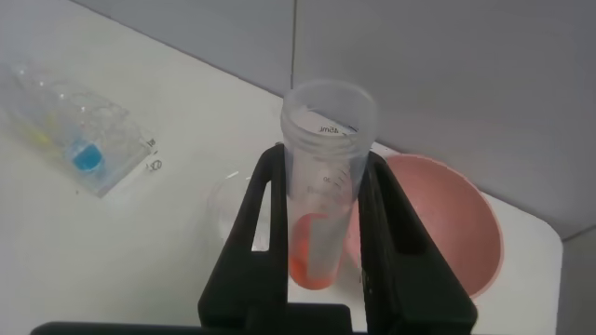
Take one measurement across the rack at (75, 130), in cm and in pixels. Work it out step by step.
True size: about 10.6 cm
Edges: (42, 152), (88, 90)
Apparent size = sqrt((88 - 42)^2 + (152 - 90)^2) = 77 px
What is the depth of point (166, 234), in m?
0.332
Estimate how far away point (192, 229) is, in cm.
33.7
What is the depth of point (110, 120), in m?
0.386
